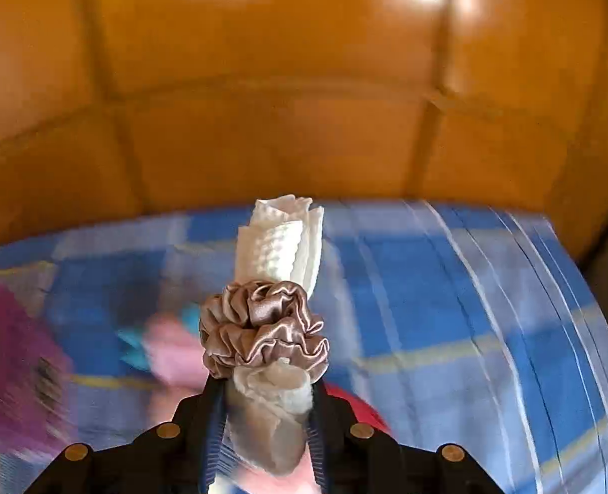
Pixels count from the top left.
> Please report the distance between the lens and pixel 440,93. I need it in centimeters. Tell me briefly.
34.4 centimetres.
> What's nearer the camera in this picture, pixel 24,450 or pixel 478,117? Answer in a sentence.
That's pixel 24,450.
> Compare pixel 279,188 with pixel 175,430: which one is closer to the camera? Answer in a sentence.
Pixel 175,430 is the nearer one.
> Quick one: depth of pixel 524,301 in centimeters? Answer in a sentence.
I'd estimate 32.4 centimetres.
> Distance of pixel 440,93 relative to pixel 24,450 in centimeters? Tell me briefly.
Just about 57.8 centimetres.
> Estimate the true distance between pixel 425,104 and pixel 524,301. I need it in centimeters. Answer in a sentence.
I get 28.1 centimetres.
> What's the depth to pixel 425,104 in centimeters? Tell me briefly.
About 35.5 centimetres from the camera.
